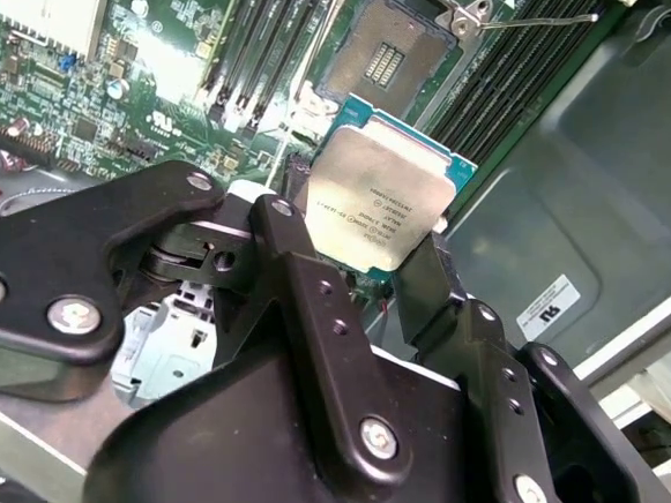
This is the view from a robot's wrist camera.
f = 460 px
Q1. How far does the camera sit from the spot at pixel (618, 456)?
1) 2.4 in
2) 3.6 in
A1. 2) 3.6 in

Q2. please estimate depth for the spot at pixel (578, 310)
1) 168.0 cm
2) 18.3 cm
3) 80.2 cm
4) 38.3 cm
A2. 2) 18.3 cm

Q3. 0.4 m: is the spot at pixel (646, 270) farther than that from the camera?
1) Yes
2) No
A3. 2) No

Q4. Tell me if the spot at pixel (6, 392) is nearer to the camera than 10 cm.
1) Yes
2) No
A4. 1) Yes

